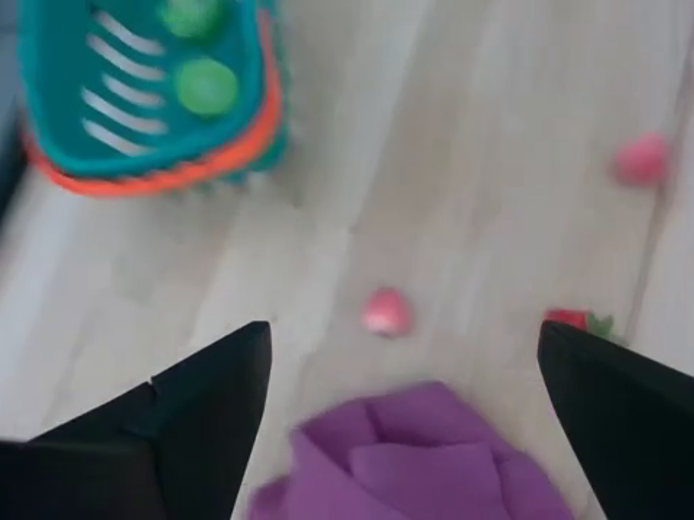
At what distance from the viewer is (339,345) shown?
0.32m

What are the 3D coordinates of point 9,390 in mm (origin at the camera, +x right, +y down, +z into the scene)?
(-266, 103, 375)

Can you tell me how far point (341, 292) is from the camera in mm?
329

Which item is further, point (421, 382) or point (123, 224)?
point (123, 224)

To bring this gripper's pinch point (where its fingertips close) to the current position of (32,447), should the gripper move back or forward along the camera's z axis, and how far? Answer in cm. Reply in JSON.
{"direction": "back", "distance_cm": 6.7}

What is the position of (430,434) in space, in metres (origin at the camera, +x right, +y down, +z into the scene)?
(0.050, 0.105, 0.278)

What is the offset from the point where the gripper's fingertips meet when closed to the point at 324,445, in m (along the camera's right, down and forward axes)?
(-0.027, 0.083, 0.150)

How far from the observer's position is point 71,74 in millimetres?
340

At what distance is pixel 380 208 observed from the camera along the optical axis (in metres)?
0.34

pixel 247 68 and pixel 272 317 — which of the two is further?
pixel 272 317

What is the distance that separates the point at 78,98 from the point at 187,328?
0.596 feet

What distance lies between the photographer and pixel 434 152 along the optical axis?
1.102ft

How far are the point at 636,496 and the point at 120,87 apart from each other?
42.6 cm

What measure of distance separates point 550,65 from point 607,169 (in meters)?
0.09

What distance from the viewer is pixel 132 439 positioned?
0.06 metres

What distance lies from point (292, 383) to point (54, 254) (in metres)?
0.23

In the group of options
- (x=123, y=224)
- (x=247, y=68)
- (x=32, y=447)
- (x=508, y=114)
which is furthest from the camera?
(x=123, y=224)

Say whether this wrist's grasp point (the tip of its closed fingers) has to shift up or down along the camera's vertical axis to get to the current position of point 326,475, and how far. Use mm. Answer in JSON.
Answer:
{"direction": "down", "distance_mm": 92}

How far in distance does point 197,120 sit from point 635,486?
38.0 cm

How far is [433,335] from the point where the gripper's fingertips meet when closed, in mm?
206

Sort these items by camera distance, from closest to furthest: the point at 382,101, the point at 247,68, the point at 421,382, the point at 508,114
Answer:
the point at 247,68 < the point at 421,382 < the point at 508,114 < the point at 382,101

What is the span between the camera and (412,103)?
349 millimetres

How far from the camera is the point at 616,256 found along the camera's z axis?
29.1 centimetres

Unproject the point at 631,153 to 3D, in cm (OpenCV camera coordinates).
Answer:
(18.0, -6.7, 28.7)

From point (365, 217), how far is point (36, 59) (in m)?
0.24

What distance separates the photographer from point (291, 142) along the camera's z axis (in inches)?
14.38
